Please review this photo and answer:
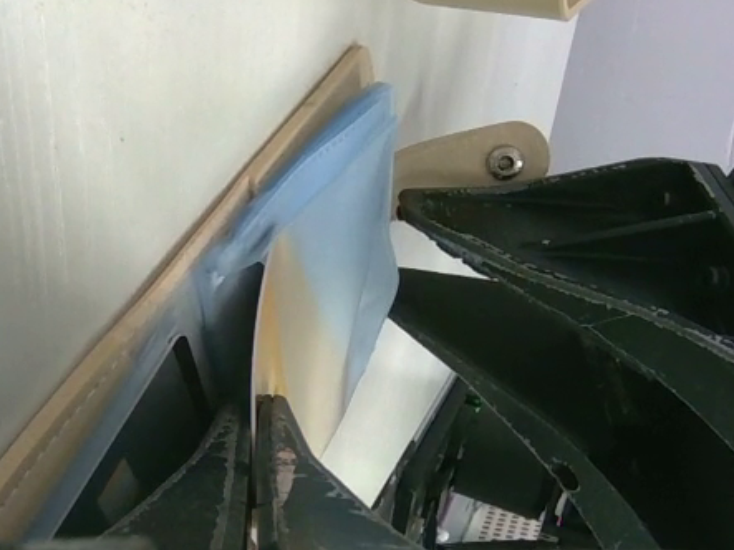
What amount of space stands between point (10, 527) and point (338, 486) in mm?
45

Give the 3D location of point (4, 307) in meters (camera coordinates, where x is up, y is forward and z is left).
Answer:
(-0.004, 0.085, 0.046)

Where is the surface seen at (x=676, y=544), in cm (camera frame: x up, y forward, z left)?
(-6.9, 19.1, -7.8)

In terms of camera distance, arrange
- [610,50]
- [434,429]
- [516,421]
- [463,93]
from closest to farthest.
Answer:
[516,421] < [463,93] < [434,429] < [610,50]

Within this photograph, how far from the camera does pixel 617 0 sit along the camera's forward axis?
24.76 inches

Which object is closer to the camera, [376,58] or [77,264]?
[77,264]

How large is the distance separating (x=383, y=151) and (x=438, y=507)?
323 mm

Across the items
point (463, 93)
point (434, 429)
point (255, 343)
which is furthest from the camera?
point (434, 429)

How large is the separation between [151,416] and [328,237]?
0.212 feet

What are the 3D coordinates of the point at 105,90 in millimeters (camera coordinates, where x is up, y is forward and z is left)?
(25, 95, 36)

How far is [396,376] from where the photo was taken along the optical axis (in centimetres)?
30.8

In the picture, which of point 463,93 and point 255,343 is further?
point 463,93

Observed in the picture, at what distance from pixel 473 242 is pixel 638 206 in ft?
0.16

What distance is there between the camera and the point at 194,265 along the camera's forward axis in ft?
0.40

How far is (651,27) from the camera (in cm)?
62.8

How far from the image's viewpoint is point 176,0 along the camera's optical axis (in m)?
0.10

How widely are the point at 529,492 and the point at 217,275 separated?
352mm

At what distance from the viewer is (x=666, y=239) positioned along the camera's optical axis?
0.20 metres

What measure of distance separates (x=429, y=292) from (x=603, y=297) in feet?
0.19

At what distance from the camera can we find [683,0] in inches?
24.15

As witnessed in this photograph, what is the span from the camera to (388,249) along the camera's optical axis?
7.81 inches

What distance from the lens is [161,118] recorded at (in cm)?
10.9
